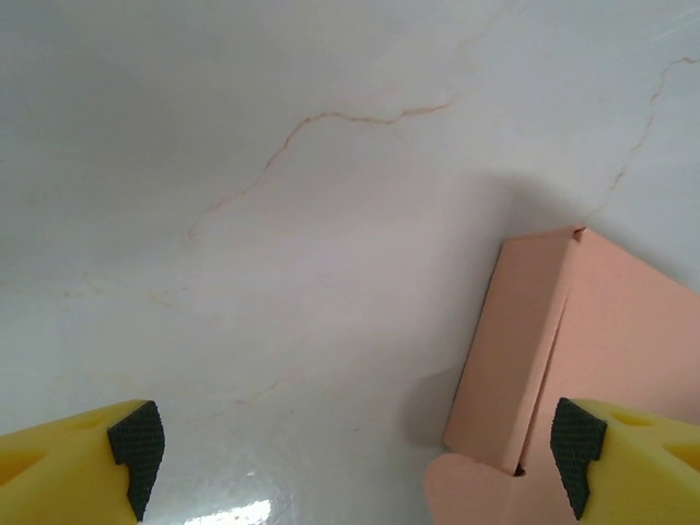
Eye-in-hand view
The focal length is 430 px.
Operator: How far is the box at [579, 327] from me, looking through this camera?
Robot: 173 mm
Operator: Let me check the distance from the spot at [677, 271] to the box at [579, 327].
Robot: 149 mm
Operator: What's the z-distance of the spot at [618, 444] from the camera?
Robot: 72 mm
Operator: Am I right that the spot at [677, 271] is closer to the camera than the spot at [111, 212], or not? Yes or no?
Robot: no
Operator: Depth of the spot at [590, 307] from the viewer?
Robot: 176 mm
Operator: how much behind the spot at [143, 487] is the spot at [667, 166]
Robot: 174 mm
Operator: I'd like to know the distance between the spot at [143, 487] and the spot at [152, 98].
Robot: 121 mm
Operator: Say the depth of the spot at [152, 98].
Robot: 146 mm
